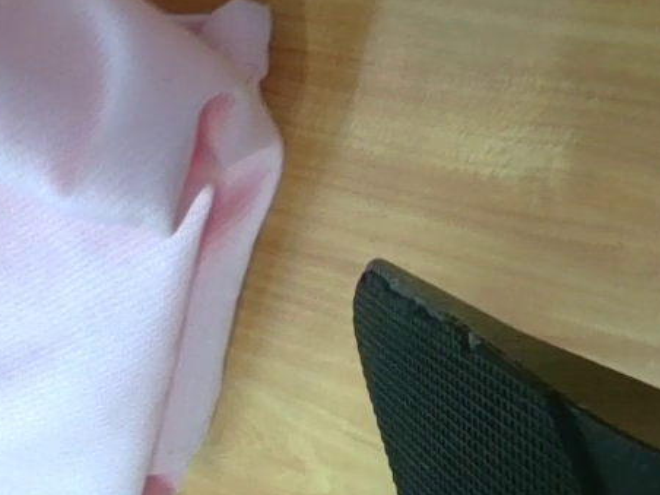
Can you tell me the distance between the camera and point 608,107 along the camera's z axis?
0.570ft

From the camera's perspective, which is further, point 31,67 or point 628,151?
point 628,151

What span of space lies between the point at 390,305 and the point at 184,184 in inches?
1.71

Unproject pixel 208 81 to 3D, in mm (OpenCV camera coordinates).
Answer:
(-20, -27, 155)

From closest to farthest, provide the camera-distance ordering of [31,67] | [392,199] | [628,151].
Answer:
[31,67]
[628,151]
[392,199]

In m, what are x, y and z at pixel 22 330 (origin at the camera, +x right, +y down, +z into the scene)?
(-0.069, 0.020, 0.208)

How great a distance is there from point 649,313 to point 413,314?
0.083 metres

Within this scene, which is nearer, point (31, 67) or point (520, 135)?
point (31, 67)

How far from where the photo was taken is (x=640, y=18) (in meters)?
0.162

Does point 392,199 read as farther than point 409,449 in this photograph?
Yes

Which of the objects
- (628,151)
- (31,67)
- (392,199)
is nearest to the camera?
(31,67)

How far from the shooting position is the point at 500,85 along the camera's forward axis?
178 millimetres

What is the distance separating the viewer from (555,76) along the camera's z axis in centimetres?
17.4

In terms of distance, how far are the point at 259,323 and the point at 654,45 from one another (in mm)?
121

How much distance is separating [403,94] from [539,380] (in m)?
0.095

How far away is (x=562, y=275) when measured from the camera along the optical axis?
20.1cm

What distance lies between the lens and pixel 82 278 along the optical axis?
192mm

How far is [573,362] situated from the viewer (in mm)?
110

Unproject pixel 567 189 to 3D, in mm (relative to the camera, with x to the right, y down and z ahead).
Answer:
(42, -11, 188)

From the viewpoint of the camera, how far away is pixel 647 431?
89mm

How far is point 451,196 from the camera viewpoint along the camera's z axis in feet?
0.651

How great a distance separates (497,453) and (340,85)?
0.100m

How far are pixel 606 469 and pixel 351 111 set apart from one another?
0.386 feet
